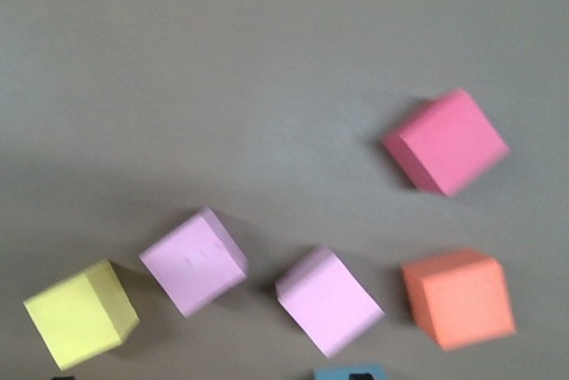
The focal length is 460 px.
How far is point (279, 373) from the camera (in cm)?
43.8
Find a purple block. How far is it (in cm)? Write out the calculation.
Pixel: (319, 291)
Opposite edges: (299, 325), (354, 278)
Size in the image = √((354 − 299)² + (325 − 278)²) = 72 px
Physical size ≈ 5.8 cm
Depth = focal length × physical size / size in the image = 460 × 5.8 / 72 = 37.1 cm
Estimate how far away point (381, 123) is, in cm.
41.1
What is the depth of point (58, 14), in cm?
40.7
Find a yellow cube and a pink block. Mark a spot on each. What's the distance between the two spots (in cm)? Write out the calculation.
Yellow cube: pixel (83, 317), depth ≈ 37.6 cm
Pink block: pixel (446, 144), depth ≈ 35.6 cm
Gap across the image ≈ 32.0 cm
Depth gap = 37.6 − 35.6 = 2.0 cm
Straight-line distance = √(gap across the image² + depth gap²) = √(32.0² + 2.0²) = 32.1 cm
